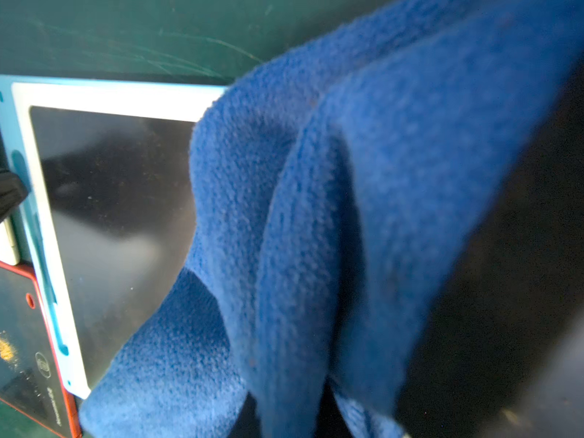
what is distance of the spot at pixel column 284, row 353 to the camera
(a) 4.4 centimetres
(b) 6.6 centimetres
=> (b)
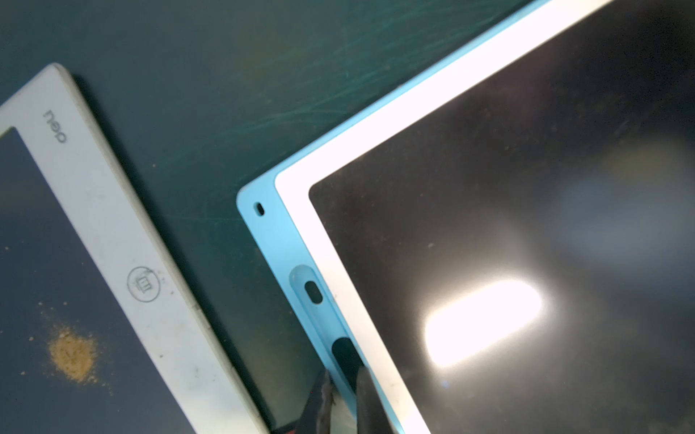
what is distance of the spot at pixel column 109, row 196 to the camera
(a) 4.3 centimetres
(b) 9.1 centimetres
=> (b)
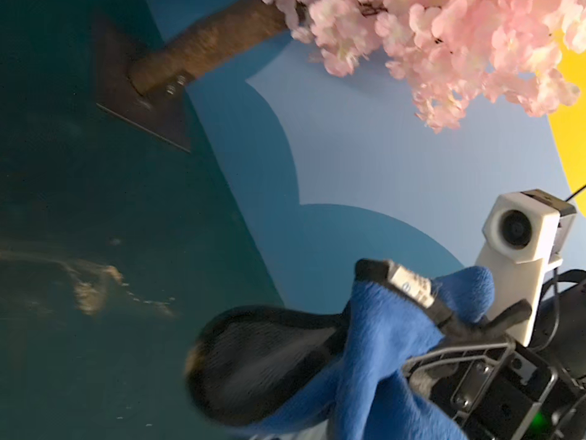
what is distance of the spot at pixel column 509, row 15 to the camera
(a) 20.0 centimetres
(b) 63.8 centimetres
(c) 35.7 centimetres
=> (c)
